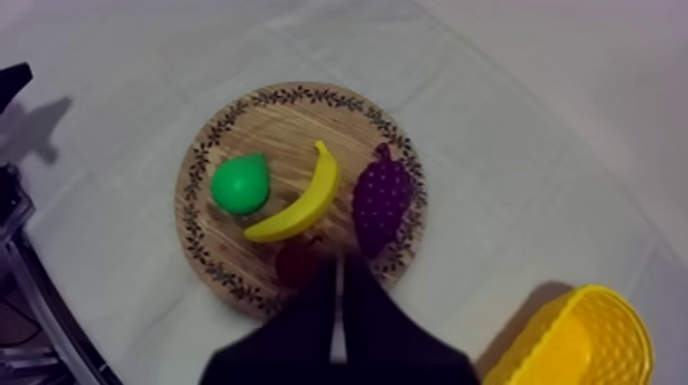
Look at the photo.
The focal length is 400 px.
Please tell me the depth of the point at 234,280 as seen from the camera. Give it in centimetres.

42.8 centimetres

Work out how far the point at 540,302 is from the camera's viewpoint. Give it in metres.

0.469 metres

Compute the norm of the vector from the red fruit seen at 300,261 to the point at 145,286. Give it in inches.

7.8 inches

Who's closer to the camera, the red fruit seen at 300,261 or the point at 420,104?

the red fruit seen at 300,261

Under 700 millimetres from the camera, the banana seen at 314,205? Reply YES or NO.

YES

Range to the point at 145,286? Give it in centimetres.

42.2 centimetres

